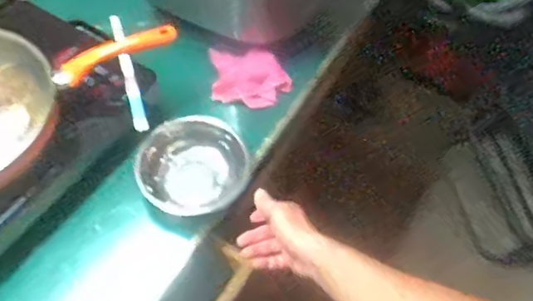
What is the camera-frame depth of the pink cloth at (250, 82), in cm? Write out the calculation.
Edges: (212, 84), (292, 84)
Real size across the line of sight ~ 13.7 cm
Size in pixels = 292 - 212 = 80 px
Focal length ~ 510 px
Distance from the camera = focal length * real size / size in pixels = 510 * 13.7 / 80 = 87.3 cm
